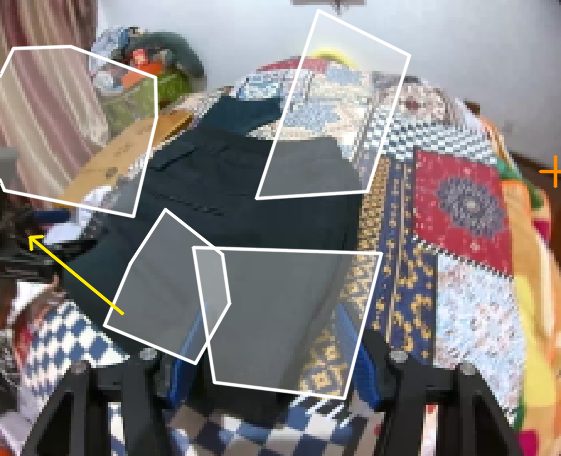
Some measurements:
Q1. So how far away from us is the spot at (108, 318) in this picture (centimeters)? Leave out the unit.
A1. 12.1

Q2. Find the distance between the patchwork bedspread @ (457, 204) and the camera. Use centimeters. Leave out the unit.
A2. 28.0

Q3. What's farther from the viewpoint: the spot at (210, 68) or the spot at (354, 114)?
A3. spot at (210, 68)

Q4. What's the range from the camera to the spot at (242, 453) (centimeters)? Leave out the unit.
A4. 7.6

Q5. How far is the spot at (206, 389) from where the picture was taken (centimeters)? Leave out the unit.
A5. 9.3

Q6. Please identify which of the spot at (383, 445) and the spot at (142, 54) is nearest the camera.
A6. spot at (383, 445)

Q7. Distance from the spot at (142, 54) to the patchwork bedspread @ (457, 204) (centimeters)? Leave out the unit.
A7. 174.1

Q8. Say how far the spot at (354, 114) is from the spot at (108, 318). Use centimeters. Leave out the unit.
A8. 45.5

